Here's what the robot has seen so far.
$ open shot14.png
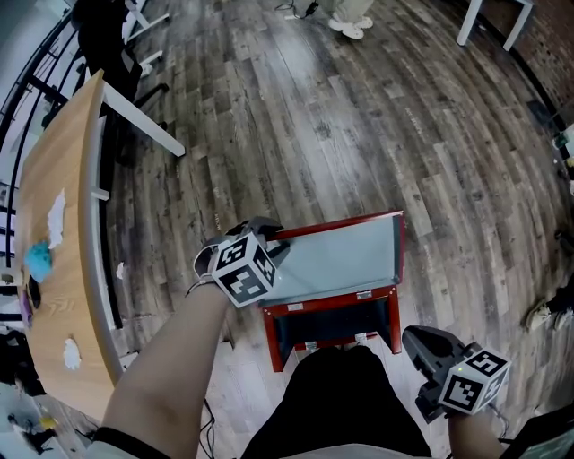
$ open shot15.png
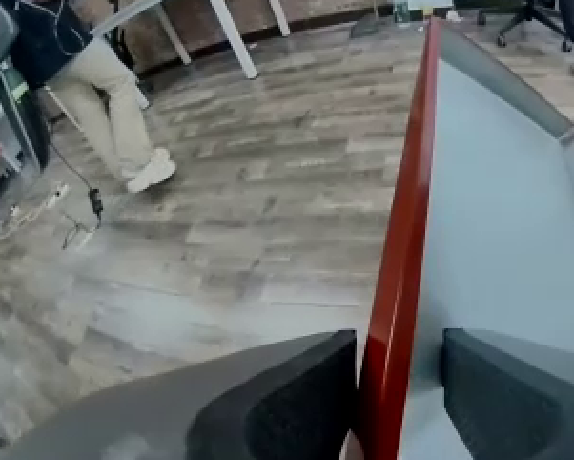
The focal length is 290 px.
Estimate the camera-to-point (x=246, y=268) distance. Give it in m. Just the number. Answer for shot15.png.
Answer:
0.989
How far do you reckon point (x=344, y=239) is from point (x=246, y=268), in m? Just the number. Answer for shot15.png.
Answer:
0.333
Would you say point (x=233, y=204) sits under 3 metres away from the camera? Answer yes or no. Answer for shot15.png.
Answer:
yes
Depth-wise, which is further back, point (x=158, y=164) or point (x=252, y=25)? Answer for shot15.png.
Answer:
point (x=252, y=25)
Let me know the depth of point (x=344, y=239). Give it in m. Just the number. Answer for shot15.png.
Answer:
0.881
